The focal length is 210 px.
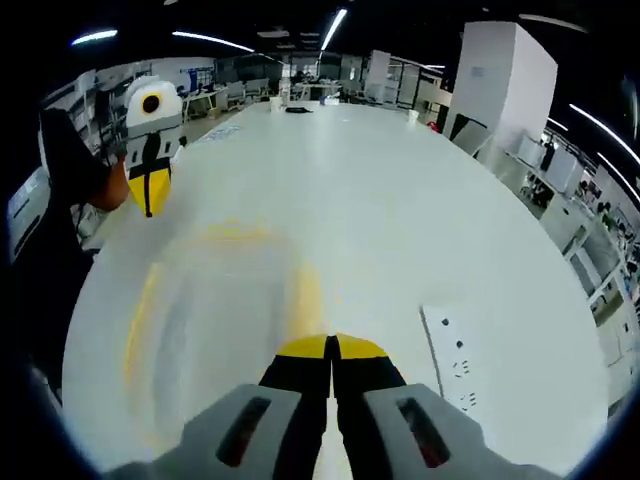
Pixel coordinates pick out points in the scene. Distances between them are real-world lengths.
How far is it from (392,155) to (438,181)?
0.168m

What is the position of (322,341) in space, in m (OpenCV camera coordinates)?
(-0.005, 0.050, 0.101)

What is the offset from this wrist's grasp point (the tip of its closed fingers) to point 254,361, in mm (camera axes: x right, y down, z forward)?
(-87, 60, 47)

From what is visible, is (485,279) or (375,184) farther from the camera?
(375,184)

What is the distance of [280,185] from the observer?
40.1 centimetres

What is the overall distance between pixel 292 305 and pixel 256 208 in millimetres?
193

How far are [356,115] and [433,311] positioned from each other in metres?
1.118

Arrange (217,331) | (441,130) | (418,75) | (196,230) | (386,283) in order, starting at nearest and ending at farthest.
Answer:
(217,331), (386,283), (196,230), (441,130), (418,75)

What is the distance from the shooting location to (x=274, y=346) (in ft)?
0.623

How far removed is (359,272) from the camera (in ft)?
0.874

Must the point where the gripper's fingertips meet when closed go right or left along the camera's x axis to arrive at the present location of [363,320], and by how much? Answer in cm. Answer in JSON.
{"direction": "right", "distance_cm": 2.4}

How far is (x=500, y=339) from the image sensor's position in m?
0.199

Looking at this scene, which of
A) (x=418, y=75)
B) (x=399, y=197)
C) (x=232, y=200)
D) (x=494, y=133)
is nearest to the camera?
(x=232, y=200)

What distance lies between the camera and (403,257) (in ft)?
0.958

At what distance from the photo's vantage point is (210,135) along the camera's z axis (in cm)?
66.4

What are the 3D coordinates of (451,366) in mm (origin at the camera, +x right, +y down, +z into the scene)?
(134, 137, 179)

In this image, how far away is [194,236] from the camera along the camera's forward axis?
11.11 inches

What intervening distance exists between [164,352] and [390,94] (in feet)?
21.926

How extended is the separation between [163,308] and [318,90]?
19.688 feet

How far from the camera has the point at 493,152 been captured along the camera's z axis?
179.0 centimetres

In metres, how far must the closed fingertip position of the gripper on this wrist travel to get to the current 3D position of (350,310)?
0.103

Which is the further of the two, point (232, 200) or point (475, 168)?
point (475, 168)

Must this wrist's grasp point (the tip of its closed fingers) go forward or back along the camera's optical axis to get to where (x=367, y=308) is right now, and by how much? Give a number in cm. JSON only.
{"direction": "forward", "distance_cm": 10.4}

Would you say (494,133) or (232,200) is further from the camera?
(494,133)

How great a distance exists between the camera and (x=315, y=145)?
581 millimetres

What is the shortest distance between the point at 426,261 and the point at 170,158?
358mm

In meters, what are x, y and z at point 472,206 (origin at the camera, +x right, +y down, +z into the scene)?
(0.346, -0.092, 0.432)
